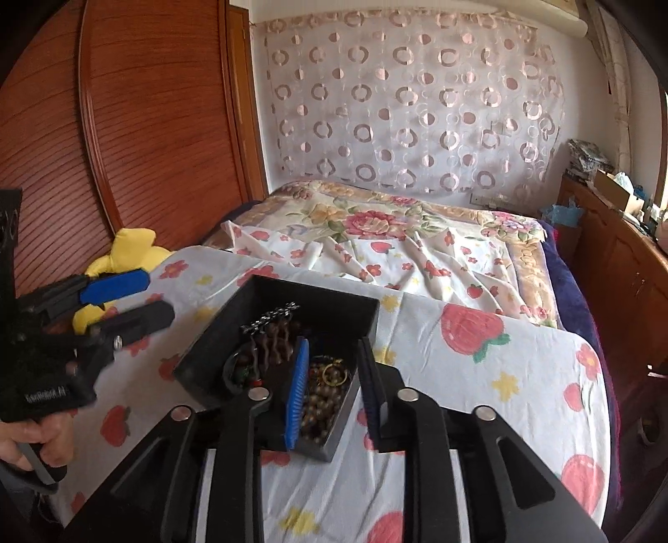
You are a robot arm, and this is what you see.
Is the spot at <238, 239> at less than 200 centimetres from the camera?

yes

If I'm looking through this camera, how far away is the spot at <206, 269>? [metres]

0.365 metres

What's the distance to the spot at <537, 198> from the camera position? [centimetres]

141.0 centimetres

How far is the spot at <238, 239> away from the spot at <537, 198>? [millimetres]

2008 millimetres

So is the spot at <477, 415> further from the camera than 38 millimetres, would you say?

yes

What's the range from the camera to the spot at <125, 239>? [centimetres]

49.0 centimetres

